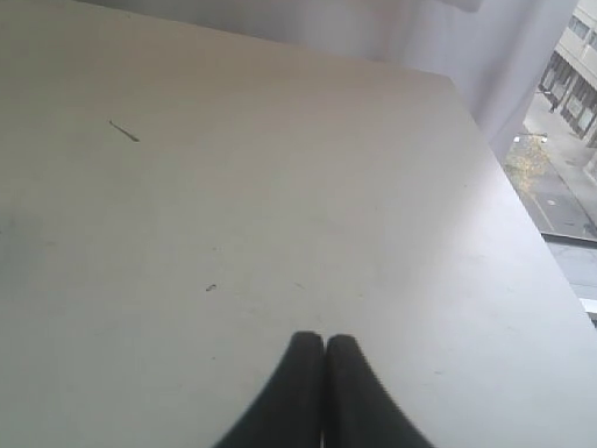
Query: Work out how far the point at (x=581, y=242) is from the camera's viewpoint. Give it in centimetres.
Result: about 158.4 centimetres
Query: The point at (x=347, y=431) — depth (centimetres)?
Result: about 8.0 centimetres
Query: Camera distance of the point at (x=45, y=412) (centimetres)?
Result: about 22.5 centimetres
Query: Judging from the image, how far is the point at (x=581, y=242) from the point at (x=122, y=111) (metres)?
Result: about 1.480 metres
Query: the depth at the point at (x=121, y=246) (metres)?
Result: about 0.312 metres
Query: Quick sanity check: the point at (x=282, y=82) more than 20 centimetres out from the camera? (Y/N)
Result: Y
